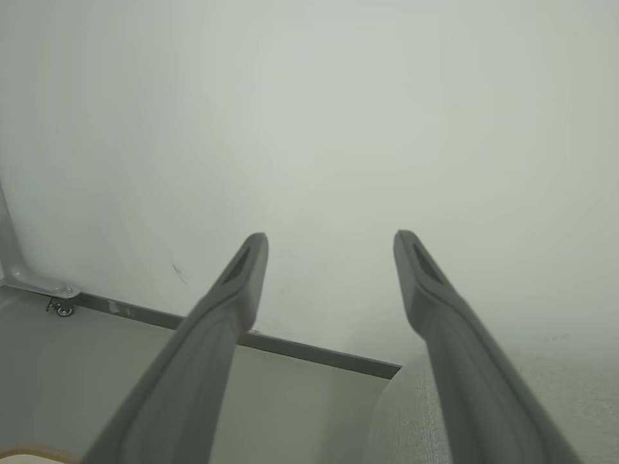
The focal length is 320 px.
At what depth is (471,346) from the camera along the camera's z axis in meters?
0.067

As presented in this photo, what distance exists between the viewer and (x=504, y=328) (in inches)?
25.69

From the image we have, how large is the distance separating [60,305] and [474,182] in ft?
3.445

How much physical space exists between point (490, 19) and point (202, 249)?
681 millimetres

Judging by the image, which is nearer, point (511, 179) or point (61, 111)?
point (511, 179)

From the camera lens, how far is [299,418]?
0.676 metres

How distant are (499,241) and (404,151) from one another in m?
0.246

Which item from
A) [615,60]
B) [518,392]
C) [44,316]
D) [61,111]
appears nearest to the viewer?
[518,392]

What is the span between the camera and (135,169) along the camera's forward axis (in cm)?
71.7

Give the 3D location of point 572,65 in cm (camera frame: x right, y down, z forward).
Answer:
(38.2, -24.3, 46.2)

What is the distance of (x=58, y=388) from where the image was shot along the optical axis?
671 millimetres

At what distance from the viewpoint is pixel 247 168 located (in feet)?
2.151

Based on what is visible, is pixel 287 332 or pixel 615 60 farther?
pixel 287 332

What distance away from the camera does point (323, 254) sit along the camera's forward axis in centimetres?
68.9

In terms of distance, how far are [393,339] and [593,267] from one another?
1.351 feet

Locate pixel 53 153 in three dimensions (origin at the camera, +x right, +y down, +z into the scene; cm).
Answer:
(-58.8, -18.0, 75.2)

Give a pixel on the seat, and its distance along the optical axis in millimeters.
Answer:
(610, 399), 325 millimeters

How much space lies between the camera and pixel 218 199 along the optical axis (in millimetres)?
698
